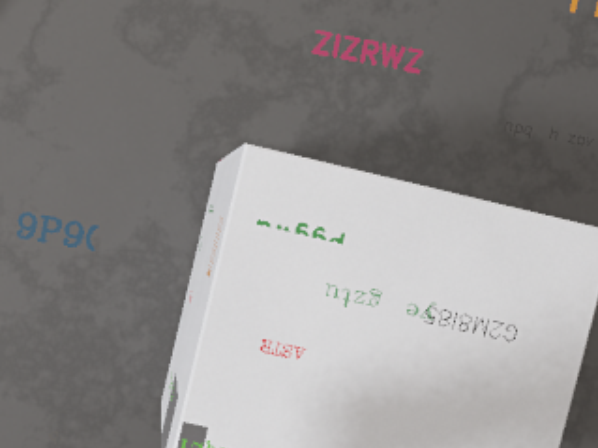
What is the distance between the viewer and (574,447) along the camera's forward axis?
11.80 inches

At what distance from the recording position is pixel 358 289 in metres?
0.19

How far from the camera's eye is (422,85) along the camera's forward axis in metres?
0.28

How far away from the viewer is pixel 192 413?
0.590ft

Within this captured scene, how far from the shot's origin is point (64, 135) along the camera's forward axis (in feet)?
0.86

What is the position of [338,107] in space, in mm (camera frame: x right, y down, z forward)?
(14, -42, 279)

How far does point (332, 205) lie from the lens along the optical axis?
7.27 inches

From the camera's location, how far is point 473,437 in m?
0.19

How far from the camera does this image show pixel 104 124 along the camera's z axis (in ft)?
0.86
